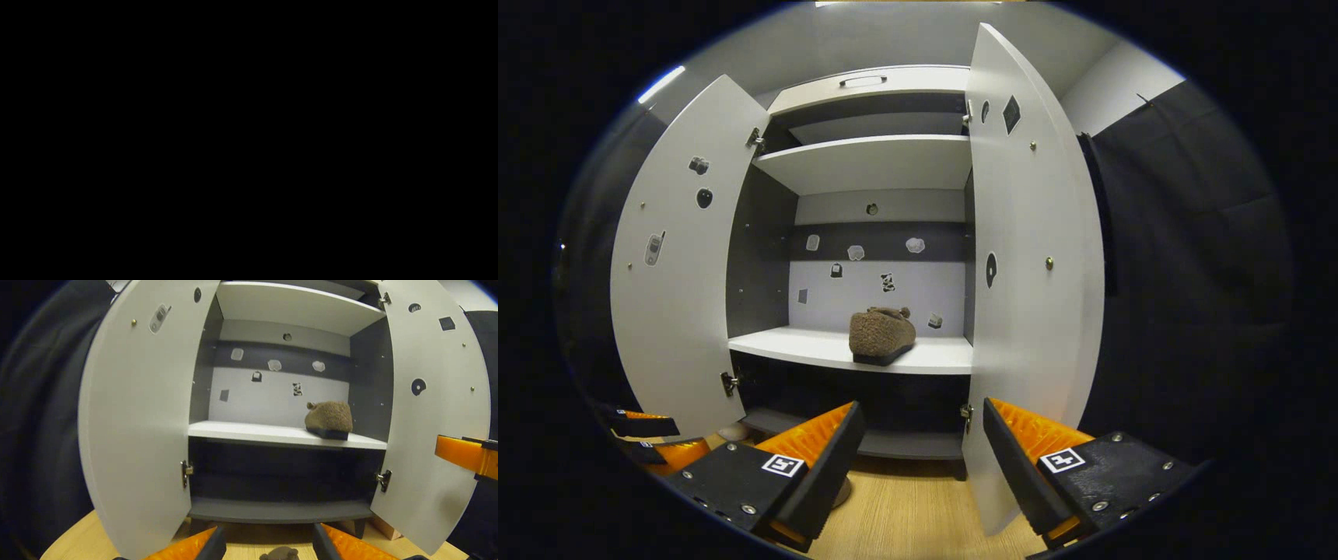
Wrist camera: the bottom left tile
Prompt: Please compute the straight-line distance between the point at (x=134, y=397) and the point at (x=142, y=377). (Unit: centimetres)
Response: Straight line: 3.4 centimetres.

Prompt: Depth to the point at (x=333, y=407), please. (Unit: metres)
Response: Somewhere near 0.330 metres.

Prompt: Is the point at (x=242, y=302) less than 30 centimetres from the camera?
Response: no

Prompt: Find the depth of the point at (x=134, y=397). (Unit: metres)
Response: The depth is 0.199 metres.

